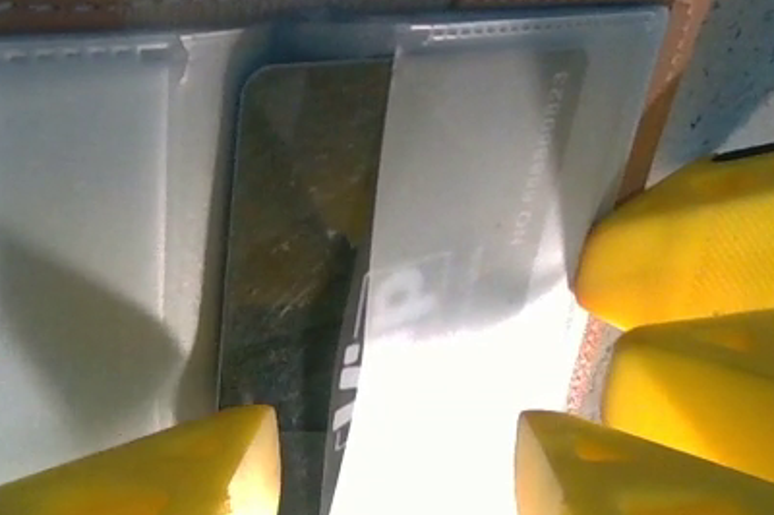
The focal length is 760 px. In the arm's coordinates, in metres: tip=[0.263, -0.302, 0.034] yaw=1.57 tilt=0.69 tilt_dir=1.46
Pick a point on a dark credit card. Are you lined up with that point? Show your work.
Dark credit card: at (293, 270)
Going straight down, the gripper lands at: (318, 370)
Gap right in the image ≈ -0.002 m
Gap up in the image ≈ 0.018 m
Image right, in the arm's axes = (cos(yaw), sin(yaw)) = (cos(1.57), sin(1.57)) = (0.001, 1.000)
Image up, in the arm's axes = (-sin(yaw), cos(yaw)) = (-1.000, 0.001)
Move = gap right × image right + gap up × image up = -0.002 × (0.001, 1.000) + 0.018 × (-1.000, 0.001) = (-0.018, -0.002) m
Goal = tip + move = (0.263, -0.302) + (-0.018, -0.002) = (0.245, -0.304) m
Distance to move = √((-0.018)² + (-0.002)²) = 0.018 m
Lined up (within 0.02 m)? 0.018 < 0.02, so yes
